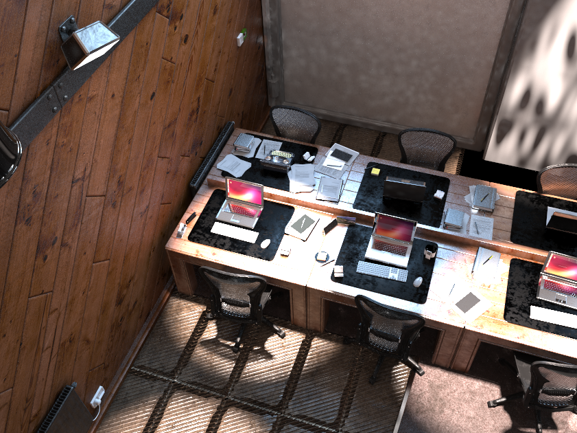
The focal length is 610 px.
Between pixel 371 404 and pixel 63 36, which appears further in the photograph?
pixel 371 404

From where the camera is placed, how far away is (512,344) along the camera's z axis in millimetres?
4942

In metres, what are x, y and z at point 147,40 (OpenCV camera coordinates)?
(-1.08, -1.35, 4.71)

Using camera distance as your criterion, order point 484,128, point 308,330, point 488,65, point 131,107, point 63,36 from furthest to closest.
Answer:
point 484,128, point 488,65, point 308,330, point 131,107, point 63,36

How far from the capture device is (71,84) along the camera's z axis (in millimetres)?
3867

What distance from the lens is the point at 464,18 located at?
625 cm

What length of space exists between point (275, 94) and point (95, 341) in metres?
3.96

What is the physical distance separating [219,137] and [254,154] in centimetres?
44

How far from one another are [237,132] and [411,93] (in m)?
2.15

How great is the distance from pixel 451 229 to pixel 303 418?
217 centimetres

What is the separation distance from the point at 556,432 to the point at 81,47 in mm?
4741

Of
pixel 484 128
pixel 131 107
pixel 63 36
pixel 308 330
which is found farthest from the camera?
pixel 484 128

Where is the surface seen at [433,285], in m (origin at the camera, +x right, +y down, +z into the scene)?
(1.26, 0.60, 5.25)

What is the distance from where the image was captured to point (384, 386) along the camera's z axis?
5.45 m

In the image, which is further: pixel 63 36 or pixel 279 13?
pixel 279 13

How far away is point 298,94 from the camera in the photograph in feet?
25.4

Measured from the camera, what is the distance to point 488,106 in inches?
270

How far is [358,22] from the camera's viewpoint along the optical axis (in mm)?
6697

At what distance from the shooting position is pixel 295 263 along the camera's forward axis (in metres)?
5.45

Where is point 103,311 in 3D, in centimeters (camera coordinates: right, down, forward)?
(-152, 77, 503)

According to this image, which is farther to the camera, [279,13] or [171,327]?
[279,13]

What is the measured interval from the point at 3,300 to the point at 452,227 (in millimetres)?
3765

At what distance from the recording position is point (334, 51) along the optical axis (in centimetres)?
708
